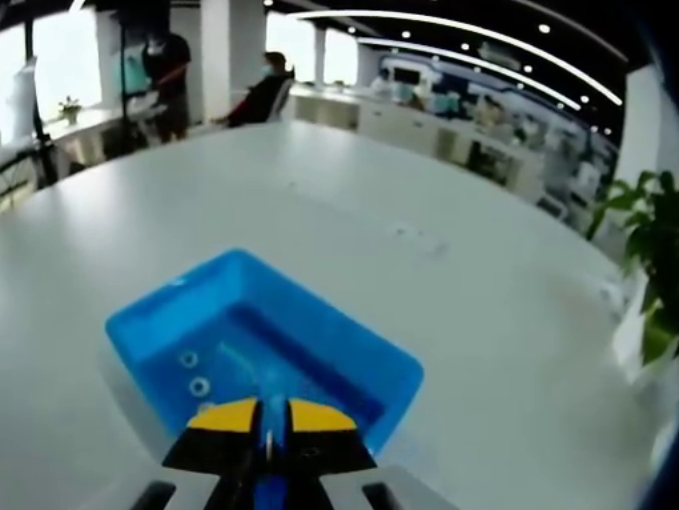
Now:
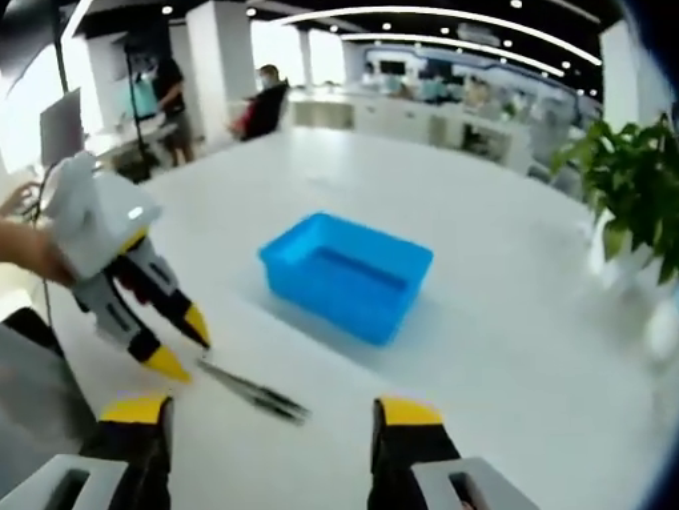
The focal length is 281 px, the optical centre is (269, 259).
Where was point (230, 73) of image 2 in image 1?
[238, 61]
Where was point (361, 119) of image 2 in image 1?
[366, 121]
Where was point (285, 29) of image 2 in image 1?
[301, 25]
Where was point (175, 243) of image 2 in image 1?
[74, 257]
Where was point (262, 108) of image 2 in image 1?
[257, 98]
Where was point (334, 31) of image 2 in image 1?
[352, 32]
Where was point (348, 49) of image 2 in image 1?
[363, 53]
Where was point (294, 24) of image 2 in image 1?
[311, 20]
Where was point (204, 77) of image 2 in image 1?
[210, 62]
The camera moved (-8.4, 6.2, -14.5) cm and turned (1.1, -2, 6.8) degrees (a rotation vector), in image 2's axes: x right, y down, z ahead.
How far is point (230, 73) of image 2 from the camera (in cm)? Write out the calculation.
Match in image 1: (238, 61)
Lens distortion: too large to triangulate
Depth: about 322.6 cm
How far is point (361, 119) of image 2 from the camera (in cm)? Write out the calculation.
Match in image 1: (366, 121)
Lens distortion: too large to triangulate
Depth: about 241.2 cm
